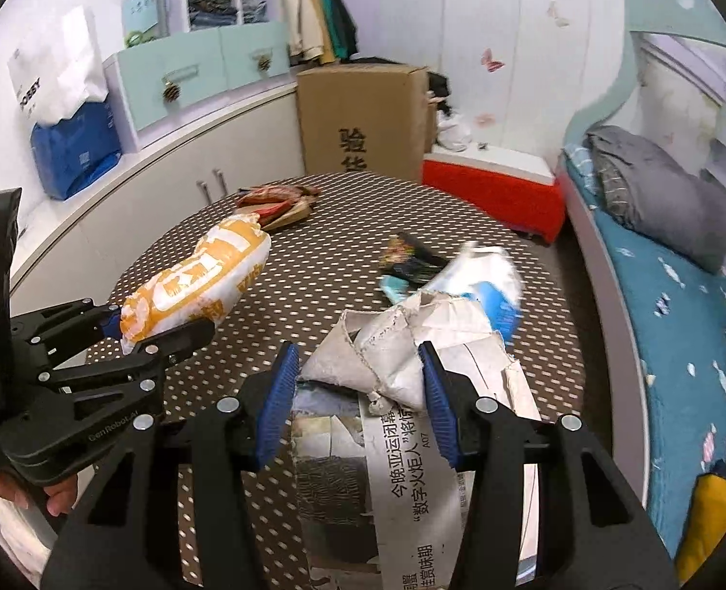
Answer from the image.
**Roughly how far is the cardboard box at (361, 121) from the red-and-white stool at (496, 184) in the actual scene? Report lengths in inches.**
Approx. 28.5 in

**How far does the camera sit from the spot at pixel (269, 275)? Report lengths in inches.**
Approx. 12.5 in

**How far from the camera would you say the dark wrapper at (409, 259) is? Report lengths in inches.**
Approx. 12.0 in

**Give me the range from the camera to the red-brown flattened packet at (280, 208). Report lengths in inches.**
Approx. 13.5 in

**what's the real distance the red-brown flattened packet at (280, 208) to the white-and-blue wrapper at (486, 285)
Report lengths in inches.**
Approx. 9.8 in

**Depth of the red-and-white stool at (496, 184) from the viewer? Report lengths in inches.**
Approx. 49.2 in

**Which one is closer up, the cardboard box at (361, 121) or the white-and-blue wrapper at (486, 285)?**
The white-and-blue wrapper

**What depth does the camera see the spot at pixel (428, 231) at? Report lengths in inches.**
Approx. 14.3 in

